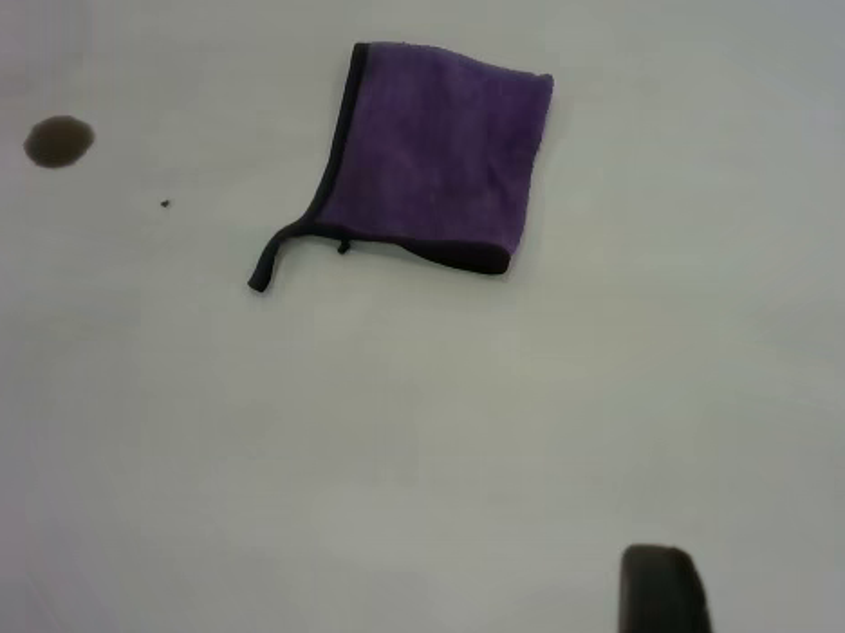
Q: In a pixel editor, which arrow, left or right, would you hold to drag a marker placed on the rag over to the stain?
A: left
Q: Counting sideways only, which of the rag or the stain sits farther from the right side of the frame?
A: the stain
